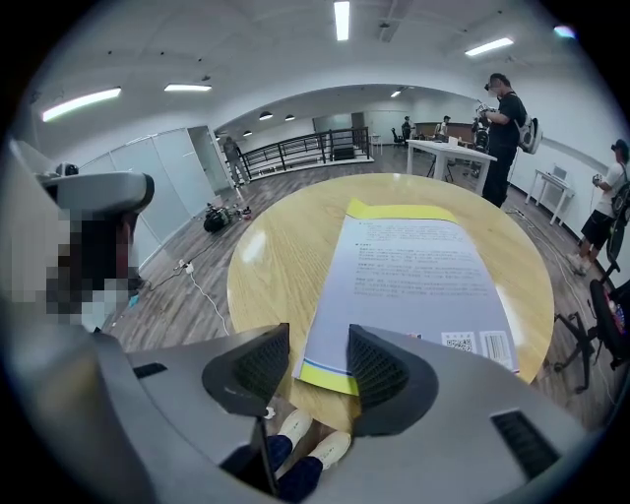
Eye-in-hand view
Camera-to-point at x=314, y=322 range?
5.1 inches.
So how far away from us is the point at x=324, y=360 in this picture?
4.0 inches.
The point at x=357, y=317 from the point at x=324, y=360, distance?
1.8 inches.
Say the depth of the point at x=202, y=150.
139.4 inches.
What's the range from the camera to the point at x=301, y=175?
144.0 inches.
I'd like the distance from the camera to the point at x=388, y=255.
6.2 inches.
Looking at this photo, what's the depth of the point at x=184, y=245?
81.2 inches.
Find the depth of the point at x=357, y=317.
4.7 inches.
